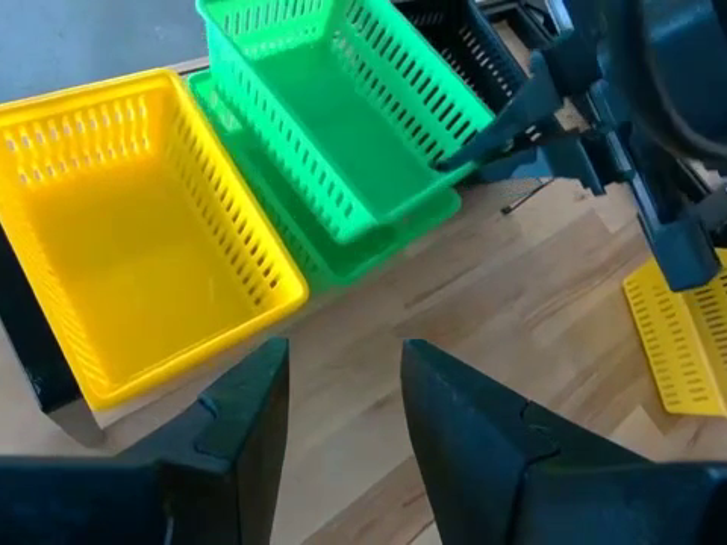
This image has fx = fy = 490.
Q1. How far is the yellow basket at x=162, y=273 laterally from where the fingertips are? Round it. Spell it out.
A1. four inches left

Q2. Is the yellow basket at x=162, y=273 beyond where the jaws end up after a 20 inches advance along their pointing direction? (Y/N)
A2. N

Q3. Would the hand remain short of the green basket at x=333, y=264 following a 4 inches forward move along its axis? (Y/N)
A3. Y

